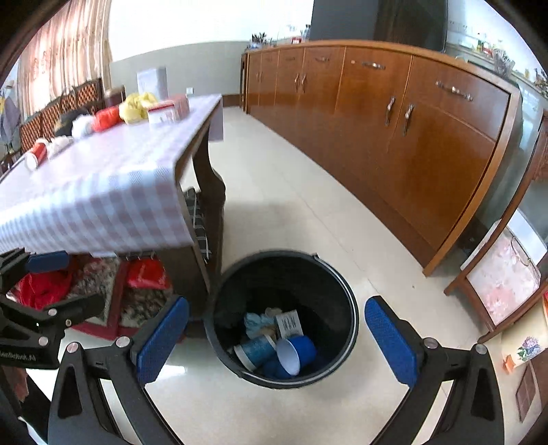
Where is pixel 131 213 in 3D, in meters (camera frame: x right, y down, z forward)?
(-0.152, -0.024, 0.182)

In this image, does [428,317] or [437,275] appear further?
[437,275]

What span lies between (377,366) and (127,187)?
63.2 centimetres

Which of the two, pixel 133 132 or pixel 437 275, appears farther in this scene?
pixel 437 275

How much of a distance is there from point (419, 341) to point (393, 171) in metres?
0.818

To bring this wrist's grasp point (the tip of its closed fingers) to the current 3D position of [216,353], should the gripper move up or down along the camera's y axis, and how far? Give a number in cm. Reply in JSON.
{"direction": "down", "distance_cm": 12.4}

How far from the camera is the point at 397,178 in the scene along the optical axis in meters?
0.701

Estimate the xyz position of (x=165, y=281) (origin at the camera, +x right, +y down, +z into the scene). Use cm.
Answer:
(-26.8, 11.1, 44.9)

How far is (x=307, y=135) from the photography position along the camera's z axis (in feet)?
3.898

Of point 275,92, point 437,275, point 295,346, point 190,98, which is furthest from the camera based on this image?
point 275,92

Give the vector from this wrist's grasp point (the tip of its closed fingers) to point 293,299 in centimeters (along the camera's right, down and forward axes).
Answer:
(3.9, 10.9, 33.8)

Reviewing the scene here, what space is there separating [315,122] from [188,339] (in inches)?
46.82

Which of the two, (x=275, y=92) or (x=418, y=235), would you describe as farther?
(x=275, y=92)

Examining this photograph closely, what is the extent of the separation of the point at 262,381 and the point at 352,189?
0.943 m

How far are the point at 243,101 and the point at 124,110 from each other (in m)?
2.299

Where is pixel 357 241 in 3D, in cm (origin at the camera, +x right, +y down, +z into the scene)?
(30.7, 2.3, 76.0)

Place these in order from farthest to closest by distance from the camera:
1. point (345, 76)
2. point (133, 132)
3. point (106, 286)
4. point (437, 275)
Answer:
1. point (345, 76)
2. point (437, 275)
3. point (106, 286)
4. point (133, 132)

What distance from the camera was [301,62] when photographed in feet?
3.165

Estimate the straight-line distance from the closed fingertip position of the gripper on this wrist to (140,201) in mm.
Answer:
159

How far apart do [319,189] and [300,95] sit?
67.1cm

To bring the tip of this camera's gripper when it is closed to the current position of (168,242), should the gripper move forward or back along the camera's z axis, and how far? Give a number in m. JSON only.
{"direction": "forward", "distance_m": 0.102}

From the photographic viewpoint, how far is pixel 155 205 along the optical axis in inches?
7.20

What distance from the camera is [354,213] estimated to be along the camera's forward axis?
0.886 m

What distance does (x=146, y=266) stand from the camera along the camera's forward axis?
0.466 m

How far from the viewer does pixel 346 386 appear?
40.0 centimetres

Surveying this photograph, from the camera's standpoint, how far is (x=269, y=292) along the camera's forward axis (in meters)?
0.454

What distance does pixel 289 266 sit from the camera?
39.8 cm
